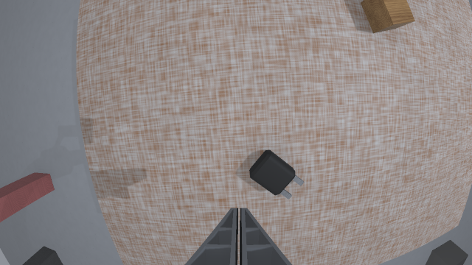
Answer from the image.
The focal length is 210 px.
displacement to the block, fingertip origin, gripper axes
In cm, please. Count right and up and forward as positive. +17.2, +17.0, +9.2
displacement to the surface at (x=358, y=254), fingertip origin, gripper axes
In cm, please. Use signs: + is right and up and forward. +20.5, -18.7, +13.7
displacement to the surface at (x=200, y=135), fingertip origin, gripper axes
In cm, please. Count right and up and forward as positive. -4.6, +2.0, +13.8
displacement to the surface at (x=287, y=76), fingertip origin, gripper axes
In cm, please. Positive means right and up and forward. +5.4, +8.9, +13.6
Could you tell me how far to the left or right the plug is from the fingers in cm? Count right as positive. +3.8
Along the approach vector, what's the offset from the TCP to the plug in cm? 11.2
